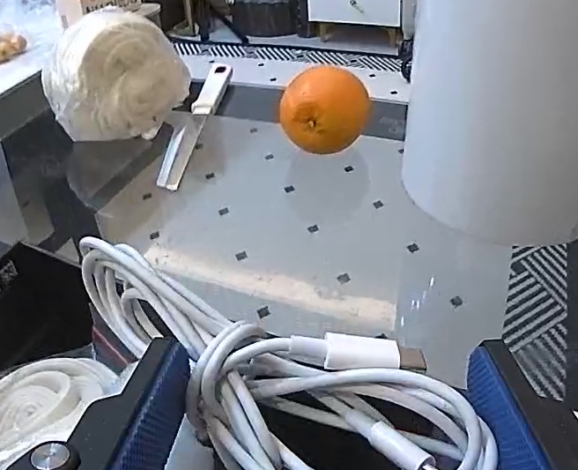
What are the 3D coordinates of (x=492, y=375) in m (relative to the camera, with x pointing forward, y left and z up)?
(0.102, -0.041, -0.029)

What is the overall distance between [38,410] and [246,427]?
73 mm

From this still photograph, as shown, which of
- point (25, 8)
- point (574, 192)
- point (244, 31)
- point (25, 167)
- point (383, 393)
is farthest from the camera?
point (244, 31)

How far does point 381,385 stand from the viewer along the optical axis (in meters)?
0.117

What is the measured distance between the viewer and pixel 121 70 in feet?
1.369

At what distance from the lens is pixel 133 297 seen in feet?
0.485

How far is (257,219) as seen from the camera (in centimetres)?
34.1

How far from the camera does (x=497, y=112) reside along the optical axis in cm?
26.8

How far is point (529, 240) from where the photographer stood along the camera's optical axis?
0.300m

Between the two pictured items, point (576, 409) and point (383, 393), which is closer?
point (383, 393)

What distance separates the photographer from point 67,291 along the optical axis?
0.199 metres

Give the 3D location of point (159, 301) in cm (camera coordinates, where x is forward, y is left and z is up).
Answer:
(14.1, 3.5, -1.8)

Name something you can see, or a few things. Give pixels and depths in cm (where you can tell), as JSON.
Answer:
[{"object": "knife", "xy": [194, 126], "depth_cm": 44.1}, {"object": "glass table", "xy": [304, 241]}, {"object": "white kettle-like canister", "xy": [531, 29], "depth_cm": 23.2}, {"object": "coiled white cable", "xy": [346, 443]}]

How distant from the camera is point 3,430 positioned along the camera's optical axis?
0.139 meters

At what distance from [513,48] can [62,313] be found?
243mm

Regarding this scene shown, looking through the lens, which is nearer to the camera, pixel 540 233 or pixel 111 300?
pixel 111 300

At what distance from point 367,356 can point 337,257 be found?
18.4 centimetres

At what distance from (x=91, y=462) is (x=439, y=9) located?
270mm
